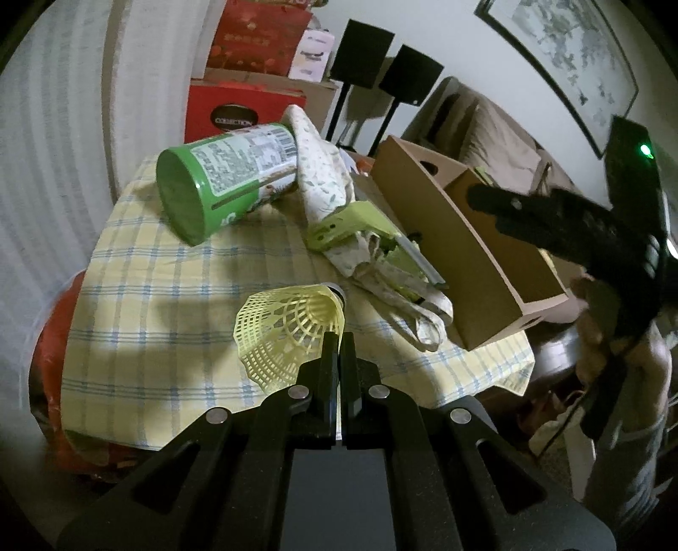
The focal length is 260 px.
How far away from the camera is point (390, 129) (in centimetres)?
109.0

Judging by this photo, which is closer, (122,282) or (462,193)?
(122,282)

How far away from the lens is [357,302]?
270mm

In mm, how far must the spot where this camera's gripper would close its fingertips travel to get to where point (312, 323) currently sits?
23

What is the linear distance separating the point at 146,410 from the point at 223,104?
24.00 inches

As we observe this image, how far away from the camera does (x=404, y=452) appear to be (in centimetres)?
5.2

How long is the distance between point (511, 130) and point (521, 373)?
108.5 centimetres

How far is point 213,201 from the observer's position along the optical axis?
0.640ft

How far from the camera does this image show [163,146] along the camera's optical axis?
0.381 meters

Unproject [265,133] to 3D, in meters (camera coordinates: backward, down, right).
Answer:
(-0.241, -0.148, -0.076)

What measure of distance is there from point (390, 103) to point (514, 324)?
110.8cm

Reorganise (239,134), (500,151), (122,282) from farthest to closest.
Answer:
(500,151) → (239,134) → (122,282)

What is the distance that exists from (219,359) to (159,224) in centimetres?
17.3

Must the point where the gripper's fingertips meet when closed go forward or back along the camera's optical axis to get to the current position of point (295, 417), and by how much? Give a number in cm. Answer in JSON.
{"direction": "back", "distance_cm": 6.0}

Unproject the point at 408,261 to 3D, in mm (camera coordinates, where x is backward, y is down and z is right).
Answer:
(-265, -13, 74)

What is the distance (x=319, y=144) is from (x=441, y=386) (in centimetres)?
30.7

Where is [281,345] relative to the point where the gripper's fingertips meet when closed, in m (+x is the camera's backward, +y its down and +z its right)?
(-0.015, 0.007, -0.032)

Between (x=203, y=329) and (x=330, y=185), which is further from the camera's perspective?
(x=330, y=185)

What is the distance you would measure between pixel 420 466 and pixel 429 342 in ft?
0.782

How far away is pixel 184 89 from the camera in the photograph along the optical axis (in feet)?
1.100

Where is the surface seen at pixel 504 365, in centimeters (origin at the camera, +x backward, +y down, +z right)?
(-28.3, 12.3, 22.4)

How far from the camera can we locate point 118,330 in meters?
0.161

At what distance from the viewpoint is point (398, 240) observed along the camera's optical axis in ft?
0.930

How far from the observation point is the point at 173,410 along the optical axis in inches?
5.74

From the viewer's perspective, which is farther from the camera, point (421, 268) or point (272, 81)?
point (272, 81)

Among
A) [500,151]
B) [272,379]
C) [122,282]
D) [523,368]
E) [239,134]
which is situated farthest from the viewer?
[500,151]

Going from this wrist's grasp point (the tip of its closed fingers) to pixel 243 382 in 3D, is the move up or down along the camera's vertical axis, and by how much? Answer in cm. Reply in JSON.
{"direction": "down", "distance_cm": 4.9}
